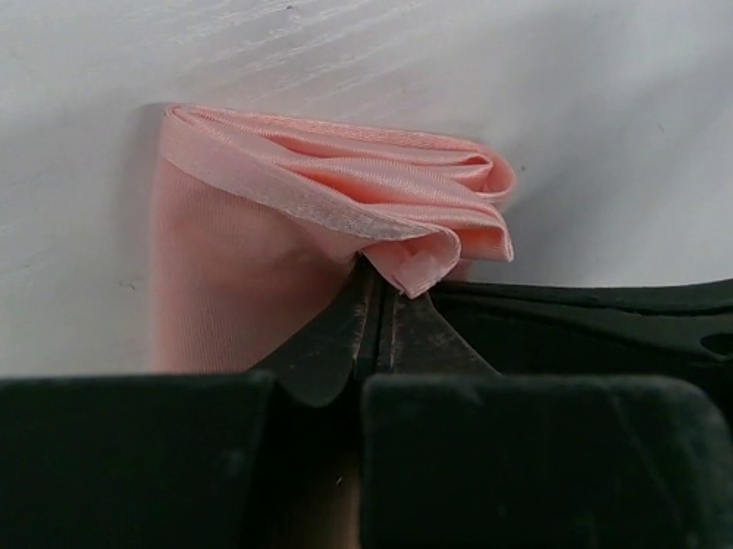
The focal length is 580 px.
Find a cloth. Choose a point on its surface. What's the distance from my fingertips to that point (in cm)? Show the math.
Where the fingertips would meet: pixel (388, 267), depth: about 14.9 cm
Cloth: pixel (268, 204), depth: about 11.0 cm
Ahead = object depth - fingertip depth = 11.0 - 14.9 = -3.9 cm
Right of the fingertips: about -2.1 cm
Down from the fingertips: about -1.6 cm
Total distance = sqrt(ahead^2 + right^2 + down^2) = sqrt((-3.9)^2 + (-2.1)^2 + (-1.6)^2) = 4.7 cm
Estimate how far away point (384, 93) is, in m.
0.135
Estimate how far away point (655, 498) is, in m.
0.029
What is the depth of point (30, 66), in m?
0.097
